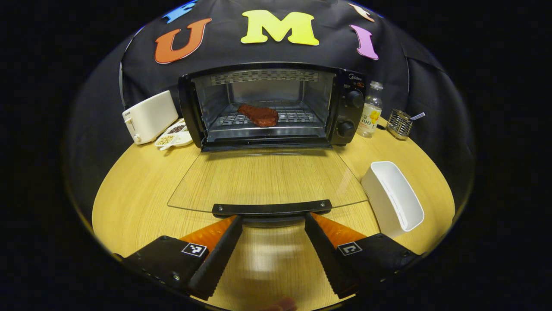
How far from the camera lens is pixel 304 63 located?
0.160m

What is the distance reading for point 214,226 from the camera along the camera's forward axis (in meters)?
0.108

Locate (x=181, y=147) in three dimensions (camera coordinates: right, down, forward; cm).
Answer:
(-23.9, -3.2, 29.7)

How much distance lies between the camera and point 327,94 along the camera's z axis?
0.216m

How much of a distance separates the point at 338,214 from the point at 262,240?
0.110m

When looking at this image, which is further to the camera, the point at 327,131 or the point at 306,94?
the point at 306,94

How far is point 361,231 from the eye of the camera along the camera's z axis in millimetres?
138

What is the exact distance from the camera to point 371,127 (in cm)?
29.8

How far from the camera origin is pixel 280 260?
0.117 metres

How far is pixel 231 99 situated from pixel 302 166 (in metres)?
0.337

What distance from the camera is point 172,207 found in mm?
162

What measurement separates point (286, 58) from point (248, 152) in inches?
17.59

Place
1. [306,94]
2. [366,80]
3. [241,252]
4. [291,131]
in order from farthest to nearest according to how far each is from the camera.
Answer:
[306,94]
[291,131]
[366,80]
[241,252]

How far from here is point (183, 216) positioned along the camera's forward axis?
153mm

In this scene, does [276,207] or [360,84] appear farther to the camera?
[360,84]

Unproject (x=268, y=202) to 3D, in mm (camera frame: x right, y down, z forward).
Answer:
(-8, 71, 184)

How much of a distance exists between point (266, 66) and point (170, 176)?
0.281 metres

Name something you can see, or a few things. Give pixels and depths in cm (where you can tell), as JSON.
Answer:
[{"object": "white toaster", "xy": [148, 116]}, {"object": "pale wooden table", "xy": [138, 190]}, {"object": "black electric oven", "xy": [276, 106], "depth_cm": 38.3}, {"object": "little wire holder", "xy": [399, 124]}, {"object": "empty white rectangular plastic container", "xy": [393, 198]}, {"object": "yellow label", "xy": [370, 110], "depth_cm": 27.0}]
